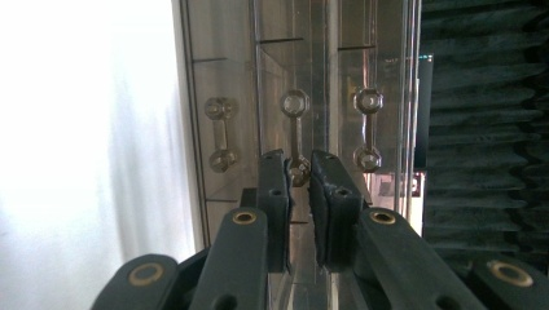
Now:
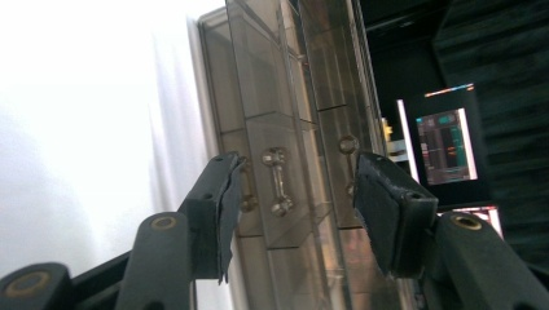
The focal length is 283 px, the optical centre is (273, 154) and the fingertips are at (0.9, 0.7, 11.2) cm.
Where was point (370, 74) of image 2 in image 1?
[418, 8]
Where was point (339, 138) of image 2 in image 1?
[361, 91]
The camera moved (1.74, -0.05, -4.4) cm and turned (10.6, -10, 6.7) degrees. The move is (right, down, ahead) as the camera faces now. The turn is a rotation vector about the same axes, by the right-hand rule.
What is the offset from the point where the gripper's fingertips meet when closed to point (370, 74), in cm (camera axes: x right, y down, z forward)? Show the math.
In image 1: (418, 8)
Lens distortion: small
With the camera's turn undone = (418, 8) rotated by (-10.6, 10, -6.7) degrees = (455, 39)
Parallax in x = 455 − 370 = 85 px
Pixels from centre = 455 − 273 = 182 px
Depth = (focal length × move right − pixels from centre × move ahead) ÷ parallax = (283 × 1.74 − 182 × (-4.4)) ÷ 85 = (492.42 − (-800.8)) ÷ 85 = 1293.22 ÷ 85 = 15.2 cm
Right of the camera = (x − centre x) × depth ÷ focal length = (370 − 273) × 15.2 ÷ 283 = 5.2 cm
Down from the camera = (y − centre y) × depth ÷ focal length = (74 − 154) × 15.2 ÷ 283 = -4.3 cm
From the fingertips = (right, down, depth) − fingertips = (5.2, -4.3, 15.2) − (0.9, 0.7, 11.2) = (4.3, -5.0, 4.0) cm
If I closed now, would that point be between the fingertips? no
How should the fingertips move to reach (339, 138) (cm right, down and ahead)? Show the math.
In image 1: (361, 91)
Lens distortion: small
With the camera's turn undone = (361, 91) rotated by (-10.6, 10, -6.7) degrees = (410, 129)
Parallax in x = 410 − 339 = 71 px
Pixels from centre = 410 − 273 = 137 px
Depth = (focal length × move right − pixels from centre × move ahead) ÷ parallax = (283 × 1.74 − 137 × (-4.4)) ÷ 71 = (492.42 − (-602.8)) ÷ 71 = 1095.22 ÷ 71 = 15.4 cm
Right of the camera = (x − centre x) × depth ÷ focal length = (339 − 273) × 15.4 ÷ 283 = 3.6 cm
Down from the camera = (y − centre y) × depth ÷ focal length = (138 − 154) × 15.4 ÷ 283 = -0.9 cm
From the fingertips = (right, down, depth) − fingertips = (3.6, -0.9, 15.4) − (0.9, 0.7, 11.2) = (2.7, -1.6, 4.2) cm
If I closed now, would that point be between the fingertips? no
